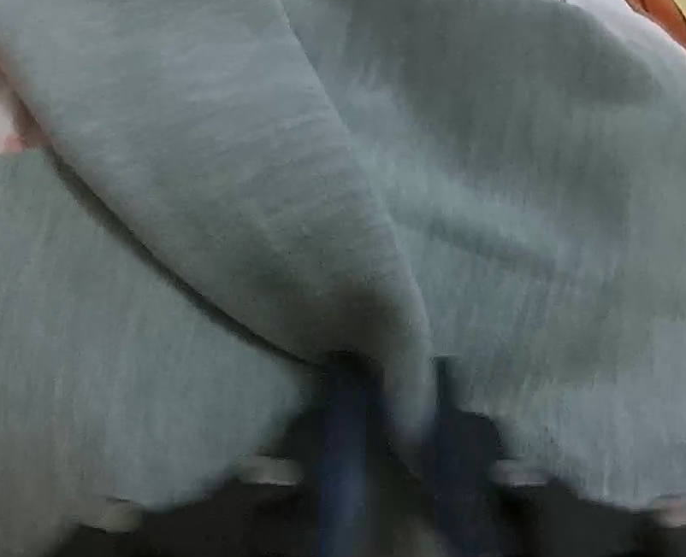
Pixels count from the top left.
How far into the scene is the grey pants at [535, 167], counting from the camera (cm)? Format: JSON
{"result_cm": 14.3}
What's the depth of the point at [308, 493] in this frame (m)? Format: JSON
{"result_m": 0.079}
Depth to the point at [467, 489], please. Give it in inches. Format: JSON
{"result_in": 3.1}
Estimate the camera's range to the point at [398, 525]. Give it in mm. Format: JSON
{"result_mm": 108}
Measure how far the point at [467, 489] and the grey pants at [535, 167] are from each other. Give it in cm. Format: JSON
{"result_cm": 9.9}
